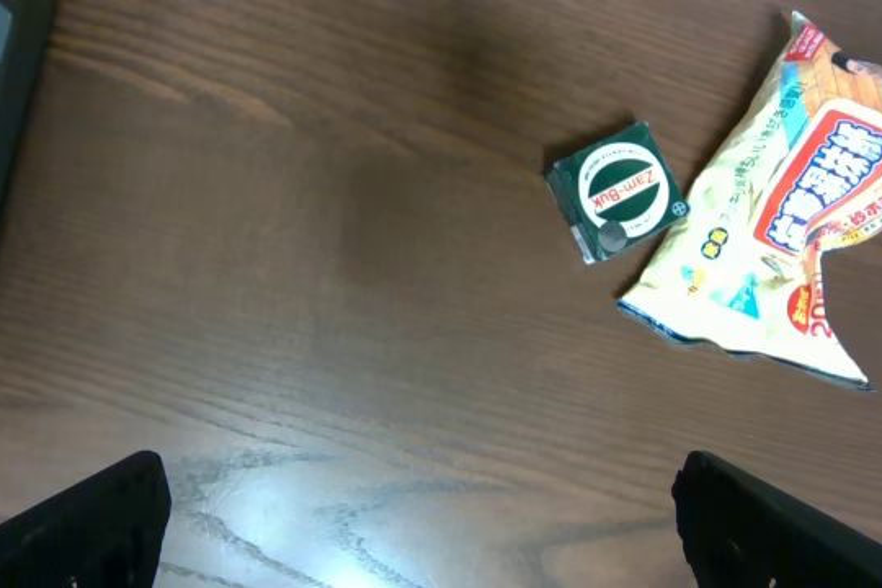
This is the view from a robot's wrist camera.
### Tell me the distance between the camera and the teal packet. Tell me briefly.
The depth is 30.4 centimeters.

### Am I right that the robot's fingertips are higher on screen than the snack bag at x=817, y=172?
No.

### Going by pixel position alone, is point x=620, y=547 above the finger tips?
No.

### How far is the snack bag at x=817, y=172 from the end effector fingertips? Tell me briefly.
Something like 31.1 centimeters.

